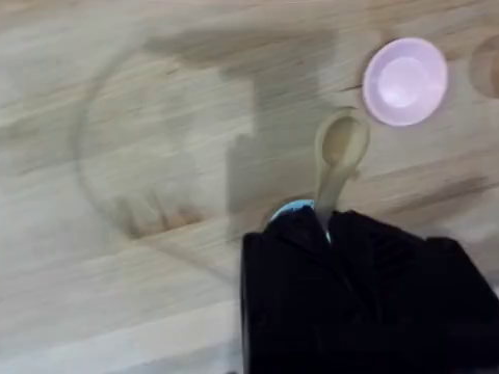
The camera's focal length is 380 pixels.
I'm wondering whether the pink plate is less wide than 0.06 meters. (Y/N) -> N
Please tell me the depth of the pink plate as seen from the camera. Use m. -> 0.360 meters
